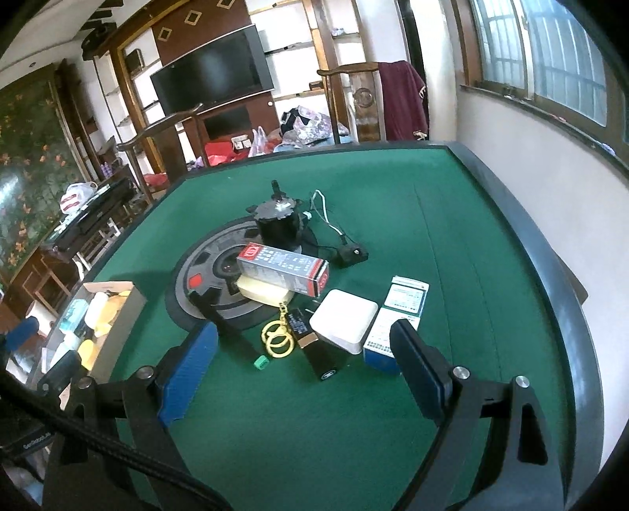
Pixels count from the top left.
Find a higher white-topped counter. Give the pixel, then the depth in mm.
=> not visible
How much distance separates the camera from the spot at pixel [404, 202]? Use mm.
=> roughly 347 mm
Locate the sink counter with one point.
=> not in view
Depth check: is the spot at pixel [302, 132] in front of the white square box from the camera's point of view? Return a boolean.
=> false
